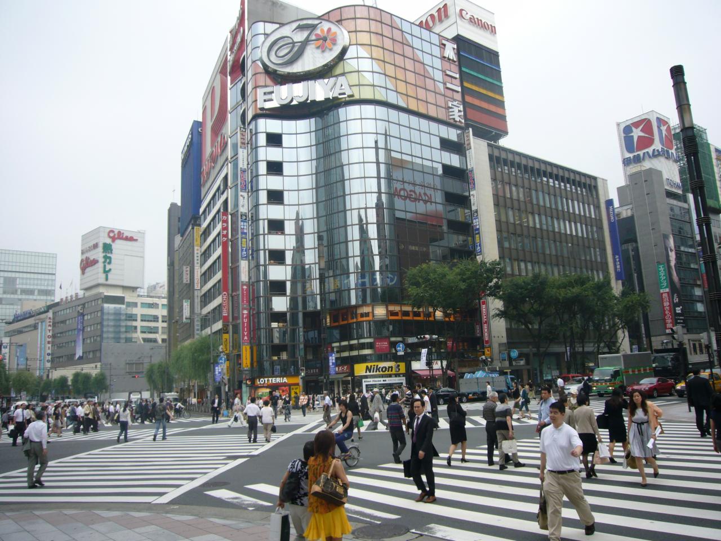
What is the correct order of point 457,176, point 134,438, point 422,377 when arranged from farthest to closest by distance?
point 457,176, point 422,377, point 134,438

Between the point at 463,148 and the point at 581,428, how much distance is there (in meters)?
66.7

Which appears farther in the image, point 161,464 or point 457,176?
point 457,176

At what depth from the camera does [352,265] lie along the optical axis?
6238 centimetres

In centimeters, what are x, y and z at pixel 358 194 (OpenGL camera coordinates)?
(-22, 869, -6325)

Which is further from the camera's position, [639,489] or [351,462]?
[351,462]

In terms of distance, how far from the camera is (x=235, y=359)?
222ft

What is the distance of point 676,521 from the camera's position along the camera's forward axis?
295 inches

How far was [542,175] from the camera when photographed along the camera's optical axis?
7950 cm

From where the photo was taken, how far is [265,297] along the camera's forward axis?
6378 cm

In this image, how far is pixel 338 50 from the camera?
66500 millimetres

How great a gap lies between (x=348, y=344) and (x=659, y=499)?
53.3 m

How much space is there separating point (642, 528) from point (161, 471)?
12.3 m

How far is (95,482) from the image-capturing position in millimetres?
14039

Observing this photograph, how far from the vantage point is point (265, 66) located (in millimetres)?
67750

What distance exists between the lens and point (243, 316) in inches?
2456

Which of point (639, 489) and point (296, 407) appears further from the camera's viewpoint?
point (296, 407)

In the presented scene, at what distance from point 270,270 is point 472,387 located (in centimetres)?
2948

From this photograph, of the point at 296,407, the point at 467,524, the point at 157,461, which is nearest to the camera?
the point at 467,524

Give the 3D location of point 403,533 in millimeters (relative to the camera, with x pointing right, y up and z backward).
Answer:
(603, -3676, -7770)

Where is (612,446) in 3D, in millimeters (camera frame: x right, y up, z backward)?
(5473, -3830, -12086)

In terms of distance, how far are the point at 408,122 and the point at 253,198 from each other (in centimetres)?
2100

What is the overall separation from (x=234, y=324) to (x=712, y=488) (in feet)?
216
